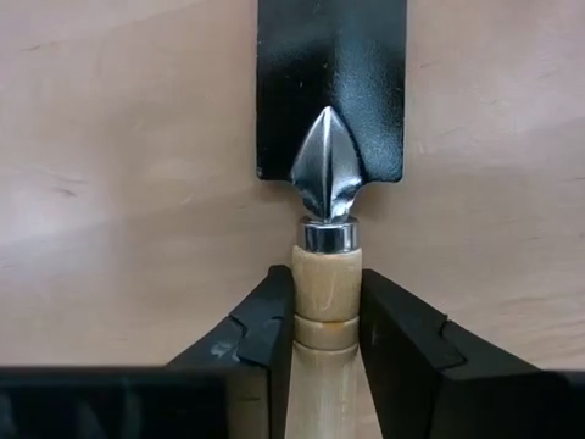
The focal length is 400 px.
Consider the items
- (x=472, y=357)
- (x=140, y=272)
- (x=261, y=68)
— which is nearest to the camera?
(x=472, y=357)

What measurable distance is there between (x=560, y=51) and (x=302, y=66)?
6.5cm

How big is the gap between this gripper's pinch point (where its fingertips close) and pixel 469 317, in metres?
0.047

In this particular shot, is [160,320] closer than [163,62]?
No

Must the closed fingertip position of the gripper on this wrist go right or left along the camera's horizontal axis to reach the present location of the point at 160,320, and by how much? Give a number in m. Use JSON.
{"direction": "left", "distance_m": 0.048}

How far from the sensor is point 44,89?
0.098 metres

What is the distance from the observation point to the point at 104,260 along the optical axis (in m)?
0.111

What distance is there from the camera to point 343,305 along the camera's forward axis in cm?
9.5

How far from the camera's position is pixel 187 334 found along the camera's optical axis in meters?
0.118

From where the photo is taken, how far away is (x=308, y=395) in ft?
0.331

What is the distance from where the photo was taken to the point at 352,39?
90mm

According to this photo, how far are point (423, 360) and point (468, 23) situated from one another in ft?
0.265

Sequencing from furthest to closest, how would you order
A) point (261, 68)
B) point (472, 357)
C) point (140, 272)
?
1. point (140, 272)
2. point (261, 68)
3. point (472, 357)

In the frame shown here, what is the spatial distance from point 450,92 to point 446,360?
0.228ft

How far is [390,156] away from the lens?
9.6 centimetres

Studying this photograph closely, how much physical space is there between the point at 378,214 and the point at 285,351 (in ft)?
0.152

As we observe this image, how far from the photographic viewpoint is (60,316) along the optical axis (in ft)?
0.379

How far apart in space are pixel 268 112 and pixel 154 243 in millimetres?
49

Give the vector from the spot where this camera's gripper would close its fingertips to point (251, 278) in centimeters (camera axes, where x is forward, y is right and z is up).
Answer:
(0.4, -2.0, 0.3)

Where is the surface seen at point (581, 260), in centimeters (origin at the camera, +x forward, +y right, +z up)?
(11.5, 8.4, -1.2)

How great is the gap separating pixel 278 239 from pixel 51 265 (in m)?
0.065

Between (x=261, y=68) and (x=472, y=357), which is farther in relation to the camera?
(x=261, y=68)

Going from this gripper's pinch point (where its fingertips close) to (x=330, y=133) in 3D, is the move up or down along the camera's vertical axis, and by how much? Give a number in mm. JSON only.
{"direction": "up", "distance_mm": 40}

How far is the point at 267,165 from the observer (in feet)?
0.319

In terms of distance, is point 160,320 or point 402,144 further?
point 160,320

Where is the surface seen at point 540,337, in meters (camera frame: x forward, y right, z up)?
(0.122, 0.077, -0.036)

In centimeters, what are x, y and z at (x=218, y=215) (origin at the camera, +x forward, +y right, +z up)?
(10.8, -2.0, 0.1)
